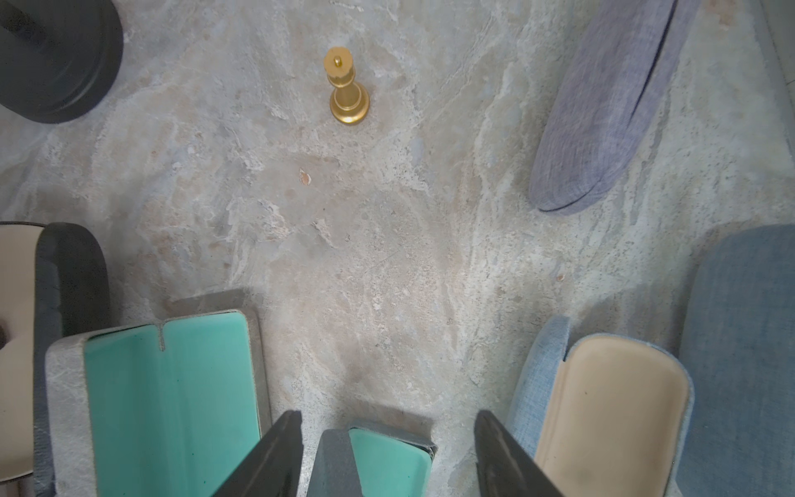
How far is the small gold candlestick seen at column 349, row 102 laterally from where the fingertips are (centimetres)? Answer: Left: 2.9 cm
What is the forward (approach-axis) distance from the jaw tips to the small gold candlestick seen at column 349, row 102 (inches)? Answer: 6.3 in
